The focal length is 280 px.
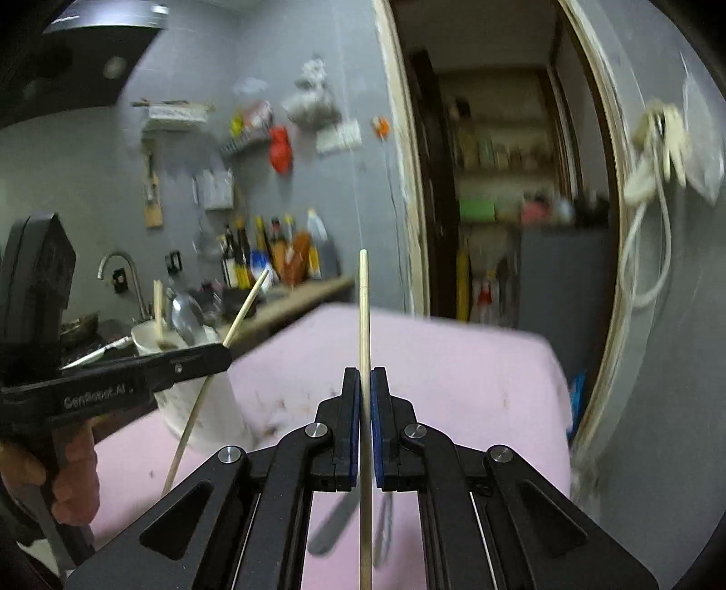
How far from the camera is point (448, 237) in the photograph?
162.0cm

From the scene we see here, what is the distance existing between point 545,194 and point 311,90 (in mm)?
1731

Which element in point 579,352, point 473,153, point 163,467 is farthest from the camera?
point 473,153

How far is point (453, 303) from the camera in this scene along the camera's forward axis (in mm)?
1745

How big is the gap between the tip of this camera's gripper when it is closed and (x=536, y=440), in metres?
0.215

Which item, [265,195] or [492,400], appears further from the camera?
[265,195]

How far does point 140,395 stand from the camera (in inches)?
3.48

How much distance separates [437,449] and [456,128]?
7.353 ft

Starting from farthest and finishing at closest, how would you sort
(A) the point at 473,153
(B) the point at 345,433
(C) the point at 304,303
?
1. (A) the point at 473,153
2. (C) the point at 304,303
3. (B) the point at 345,433

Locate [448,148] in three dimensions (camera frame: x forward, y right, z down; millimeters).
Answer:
(1616, 600, -1052)

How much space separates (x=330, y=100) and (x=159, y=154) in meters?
0.669

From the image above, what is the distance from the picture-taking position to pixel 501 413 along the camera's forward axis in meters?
0.261

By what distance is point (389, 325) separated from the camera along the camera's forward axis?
518mm

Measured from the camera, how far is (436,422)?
0.274m

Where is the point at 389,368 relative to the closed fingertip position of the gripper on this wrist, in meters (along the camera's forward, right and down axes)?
(0.258, 0.041, 0.055)

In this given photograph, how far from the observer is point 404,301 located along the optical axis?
94.1 centimetres

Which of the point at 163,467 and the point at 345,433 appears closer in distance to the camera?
the point at 345,433

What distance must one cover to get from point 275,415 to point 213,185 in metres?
0.977

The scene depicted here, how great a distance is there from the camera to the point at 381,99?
2.415 feet

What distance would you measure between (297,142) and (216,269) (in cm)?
60.9

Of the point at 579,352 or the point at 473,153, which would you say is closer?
the point at 579,352

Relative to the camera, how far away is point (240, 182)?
1093 mm

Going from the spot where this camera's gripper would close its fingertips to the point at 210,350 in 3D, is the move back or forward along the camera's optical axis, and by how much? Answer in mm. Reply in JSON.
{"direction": "forward", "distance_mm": 22}

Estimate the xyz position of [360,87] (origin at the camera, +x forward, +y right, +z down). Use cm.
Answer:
(74.6, 0.0, -73.6)

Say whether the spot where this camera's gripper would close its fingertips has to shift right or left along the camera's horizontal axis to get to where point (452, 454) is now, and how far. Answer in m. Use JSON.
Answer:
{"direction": "right", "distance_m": 0.024}

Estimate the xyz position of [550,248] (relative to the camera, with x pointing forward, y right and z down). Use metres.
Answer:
(0.932, 0.778, -0.224)

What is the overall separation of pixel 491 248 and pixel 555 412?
190.0cm
